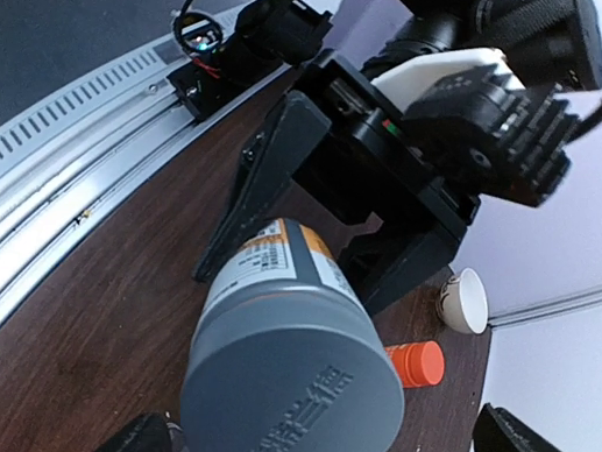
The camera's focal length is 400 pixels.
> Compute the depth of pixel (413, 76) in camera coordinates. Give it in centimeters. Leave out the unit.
13.8
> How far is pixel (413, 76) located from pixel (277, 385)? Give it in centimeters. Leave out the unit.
11.8
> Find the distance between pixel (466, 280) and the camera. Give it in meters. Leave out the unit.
0.662
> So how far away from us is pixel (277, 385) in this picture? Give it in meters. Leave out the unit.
0.075
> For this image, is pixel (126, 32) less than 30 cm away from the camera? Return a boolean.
false
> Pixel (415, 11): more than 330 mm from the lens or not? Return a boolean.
false
